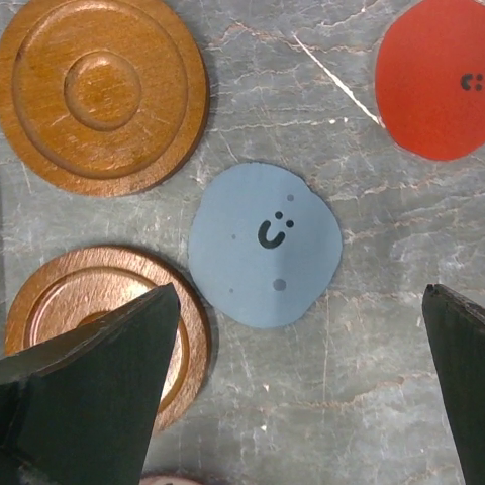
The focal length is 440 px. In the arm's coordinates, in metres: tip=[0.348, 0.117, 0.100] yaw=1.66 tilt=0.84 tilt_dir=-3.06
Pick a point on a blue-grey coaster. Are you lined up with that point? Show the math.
Blue-grey coaster: pixel (266, 232)
Where the gripper would land if lowered vertically: (299, 267)
Offset right in the picture ≈ -0.018 m
Offset up in the picture ≈ 0.018 m
Picture right, in the arm's axes = (cos(yaw), sin(yaw)) = (cos(1.66), sin(1.66)) = (-0.089, 0.996)
Picture up, in the arm's axes = (-sin(yaw), cos(yaw)) = (-0.996, -0.089)
Move = offset right × picture right + offset up × picture up = -0.018 × (-0.089, 0.996) + 0.018 × (-0.996, -0.089) = (-0.016, -0.020) m
New position = tip + move = (0.348, 0.117) + (-0.016, -0.020) = (0.332, 0.097) m
Distance to move = √((-0.016)² + (-0.020)²) = 0.026 m
Lined up (within 0.02 m)? 0.026 ≥ 0.02, so no
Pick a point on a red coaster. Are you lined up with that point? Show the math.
Red coaster: pixel (450, 76)
Where the gripper would land if lowered vertically: (299, 267)
Offset right in the picture ≈ 0.079 m
Offset up in the picture ≈ 0.102 m
Picture right, in the arm's axes = (cos(yaw), sin(yaw)) = (cos(1.66), sin(1.66)) = (-0.089, 0.996)
Picture up, in the arm's axes = (-sin(yaw), cos(yaw)) = (-0.996, -0.089)
Move = offset right × picture right + offset up × picture up = 0.079 × (-0.089, 0.996) + 0.102 × (-0.996, -0.089) = (-0.109, 0.070) m
New position = tip + move = (0.348, 0.117) + (-0.109, 0.070) = (0.239, 0.187) m
Distance to move = √((-0.109)² + 0.070²) = 0.130 m
Lined up (within 0.02 m)? 0.130 ≥ 0.02, so no
